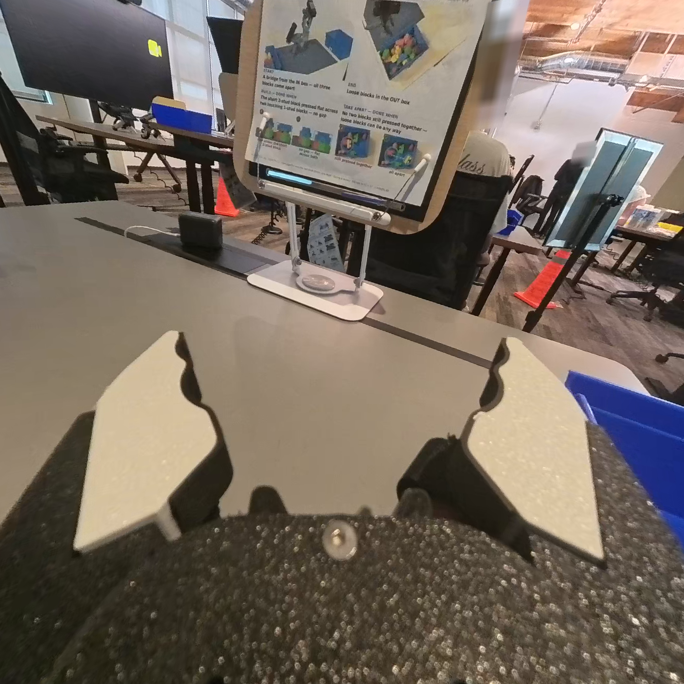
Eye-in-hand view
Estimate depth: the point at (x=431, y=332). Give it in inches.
Roughly 18.8 in.
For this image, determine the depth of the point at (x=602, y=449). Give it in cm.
It's roughly 7.0 cm from the lens.
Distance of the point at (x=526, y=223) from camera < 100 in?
no
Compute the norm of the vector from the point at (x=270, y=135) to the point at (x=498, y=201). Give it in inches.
Around 30.1 in, point to point.
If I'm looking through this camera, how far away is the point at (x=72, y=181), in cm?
It's 186.4 cm away.
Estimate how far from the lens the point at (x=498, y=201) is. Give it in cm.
It's roughly 88.8 cm from the lens.
